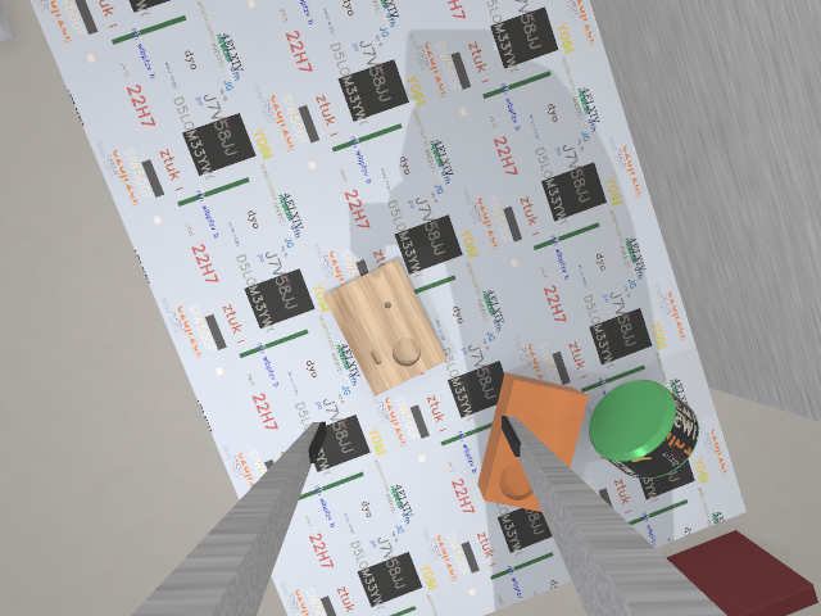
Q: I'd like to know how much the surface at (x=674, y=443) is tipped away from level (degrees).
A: Approx. 2 deg
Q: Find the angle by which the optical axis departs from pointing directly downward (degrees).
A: Approx. 4 deg
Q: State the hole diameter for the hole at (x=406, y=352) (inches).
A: Approx. 1.1 in
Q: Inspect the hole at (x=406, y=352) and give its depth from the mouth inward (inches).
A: Approx. 0.4 in
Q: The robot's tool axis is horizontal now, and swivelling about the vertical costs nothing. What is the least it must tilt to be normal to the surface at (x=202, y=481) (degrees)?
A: Approx. 90 deg
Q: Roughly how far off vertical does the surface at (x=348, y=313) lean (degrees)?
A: Approx. 90 deg
